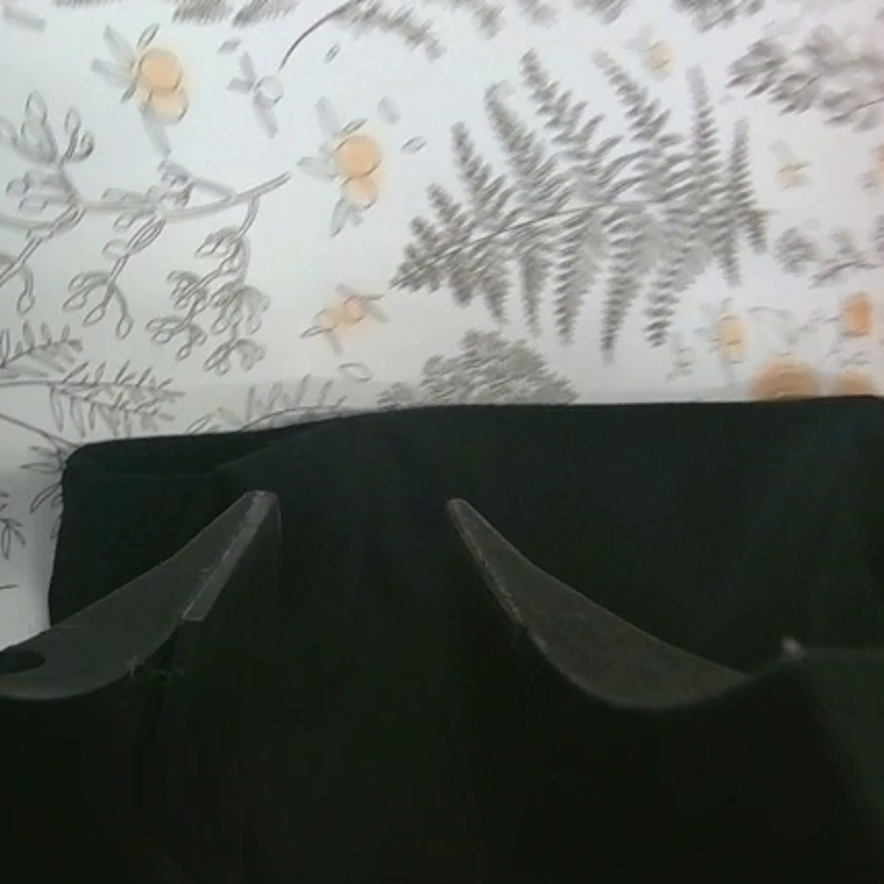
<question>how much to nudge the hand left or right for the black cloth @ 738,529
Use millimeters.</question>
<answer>Probably 130 mm to the right.</answer>
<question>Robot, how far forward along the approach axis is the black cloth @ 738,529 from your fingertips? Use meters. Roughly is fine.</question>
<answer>About 0.07 m, forward only.</answer>
